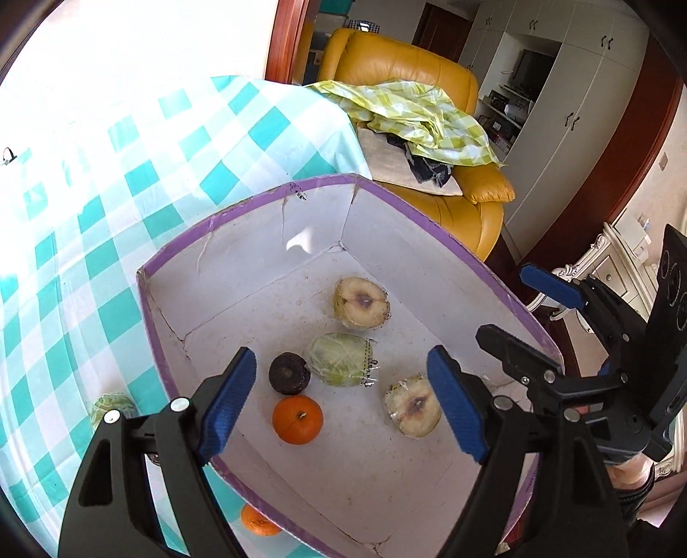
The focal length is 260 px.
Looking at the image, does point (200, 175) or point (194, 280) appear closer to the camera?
point (194, 280)

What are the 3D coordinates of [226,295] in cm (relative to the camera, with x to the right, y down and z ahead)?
(-12.5, 1.4, 26.9)

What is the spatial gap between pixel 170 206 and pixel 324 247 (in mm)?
268

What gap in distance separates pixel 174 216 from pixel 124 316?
7.01 inches

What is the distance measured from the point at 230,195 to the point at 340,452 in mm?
385

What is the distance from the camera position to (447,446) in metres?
0.243

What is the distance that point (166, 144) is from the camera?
1.171 feet

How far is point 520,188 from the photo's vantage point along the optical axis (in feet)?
5.190

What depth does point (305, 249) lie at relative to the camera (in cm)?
33.0

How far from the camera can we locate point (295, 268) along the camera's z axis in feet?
1.097

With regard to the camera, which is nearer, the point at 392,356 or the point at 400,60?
the point at 392,356

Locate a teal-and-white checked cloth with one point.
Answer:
[86, 223]

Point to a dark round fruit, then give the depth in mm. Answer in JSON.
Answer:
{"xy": [290, 373], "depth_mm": 242}

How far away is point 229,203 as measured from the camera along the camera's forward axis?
382 millimetres

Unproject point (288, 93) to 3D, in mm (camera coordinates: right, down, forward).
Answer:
(-83, -293, 329)

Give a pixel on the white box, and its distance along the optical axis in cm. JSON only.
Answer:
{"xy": [241, 300], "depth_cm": 29.2}

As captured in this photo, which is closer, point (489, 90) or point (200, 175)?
point (200, 175)

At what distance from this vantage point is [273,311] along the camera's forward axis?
11.68 inches

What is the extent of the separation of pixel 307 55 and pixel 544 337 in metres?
0.880

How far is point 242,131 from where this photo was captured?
14.06 inches
